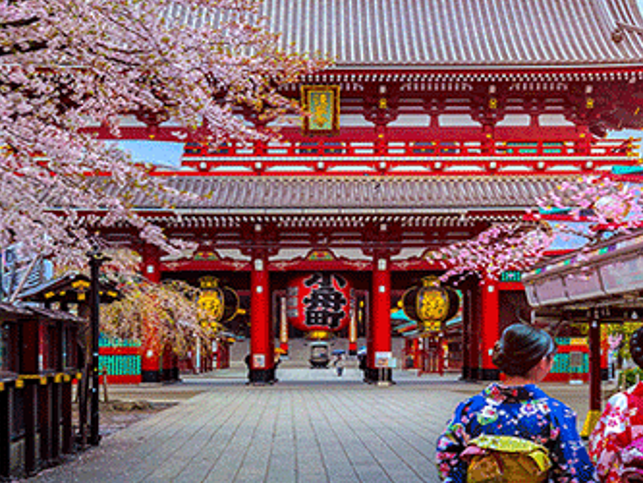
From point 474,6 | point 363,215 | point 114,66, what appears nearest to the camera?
point 114,66

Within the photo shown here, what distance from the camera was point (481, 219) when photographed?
30.9 metres

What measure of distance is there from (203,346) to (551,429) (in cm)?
3822

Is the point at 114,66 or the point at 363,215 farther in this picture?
the point at 363,215

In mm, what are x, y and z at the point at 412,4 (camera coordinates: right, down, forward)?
(2862, -7534, 36298)

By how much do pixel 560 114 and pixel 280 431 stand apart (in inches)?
707

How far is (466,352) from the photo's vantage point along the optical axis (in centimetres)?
3465

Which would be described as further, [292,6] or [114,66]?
[292,6]

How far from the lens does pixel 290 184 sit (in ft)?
104

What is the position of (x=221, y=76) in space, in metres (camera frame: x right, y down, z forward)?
(-1.18, -1.93, 13.13)

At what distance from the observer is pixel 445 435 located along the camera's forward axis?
4.62 metres

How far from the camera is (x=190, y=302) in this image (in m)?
28.8

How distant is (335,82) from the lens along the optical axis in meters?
31.5

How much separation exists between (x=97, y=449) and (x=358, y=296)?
149 ft

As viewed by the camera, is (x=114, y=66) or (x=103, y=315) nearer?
(x=114, y=66)

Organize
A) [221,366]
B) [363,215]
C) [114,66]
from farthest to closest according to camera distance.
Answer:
[221,366] → [363,215] → [114,66]

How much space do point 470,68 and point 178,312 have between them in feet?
35.0

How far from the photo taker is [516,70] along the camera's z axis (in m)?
31.0

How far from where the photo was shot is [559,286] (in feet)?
46.9

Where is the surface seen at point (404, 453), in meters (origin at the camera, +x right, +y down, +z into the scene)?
(1.06, 2.71, 14.58)

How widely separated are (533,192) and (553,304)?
53.7ft

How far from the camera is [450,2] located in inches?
1433

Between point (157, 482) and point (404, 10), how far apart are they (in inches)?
1044
